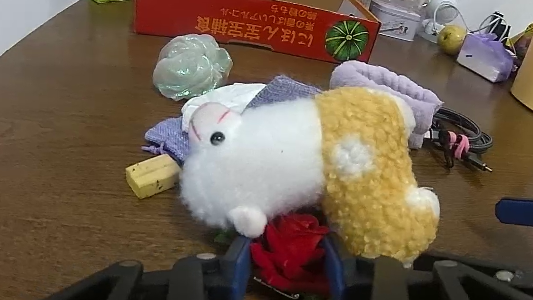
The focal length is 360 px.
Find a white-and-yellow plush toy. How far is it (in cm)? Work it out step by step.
Pixel: (310, 165)
Endpoints: (190, 146), (416, 180)
Apparent size = sqrt((416 - 190)**2 + (180 - 146)**2) = 229 px
Physical size ~ 11.0 cm
Distance = focal length * physical size / apparent size = 360 * 11.0 / 229 = 17.3 cm
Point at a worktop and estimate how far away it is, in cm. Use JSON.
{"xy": [29, 170], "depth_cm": 19.5}
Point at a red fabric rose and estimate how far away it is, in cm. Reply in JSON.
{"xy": [291, 251], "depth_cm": 14.3}
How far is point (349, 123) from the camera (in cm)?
15.9
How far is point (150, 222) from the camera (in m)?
0.190
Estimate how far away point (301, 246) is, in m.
0.144
